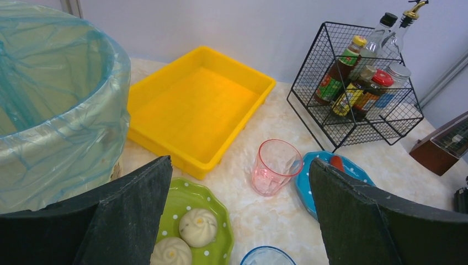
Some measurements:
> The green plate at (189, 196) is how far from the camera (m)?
about 0.417 metres
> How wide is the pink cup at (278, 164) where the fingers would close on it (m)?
about 0.106 metres
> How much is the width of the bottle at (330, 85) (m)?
about 0.048 metres
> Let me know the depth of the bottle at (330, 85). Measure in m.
about 0.636 metres
